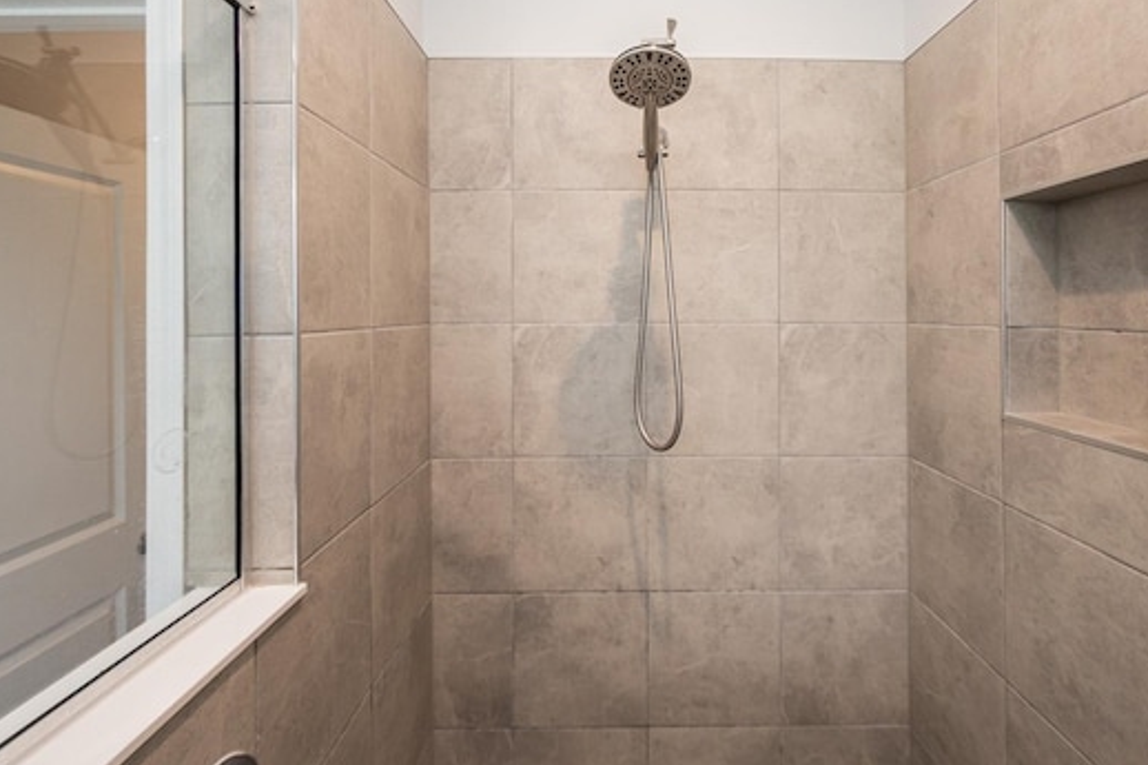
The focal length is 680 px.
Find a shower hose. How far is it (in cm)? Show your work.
Location: (643, 307)
Edge pixels: (657, 154), (657, 449)
Span in pixels = 449 - 154 = 295 px
Physical span ≈ 60.0 cm
Distance = focal length · physical span / span in pixels = 680 · 60.0 / 295 = 138.3 cm
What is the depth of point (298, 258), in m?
0.910
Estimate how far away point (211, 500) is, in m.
0.866
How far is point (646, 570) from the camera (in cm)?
141.2
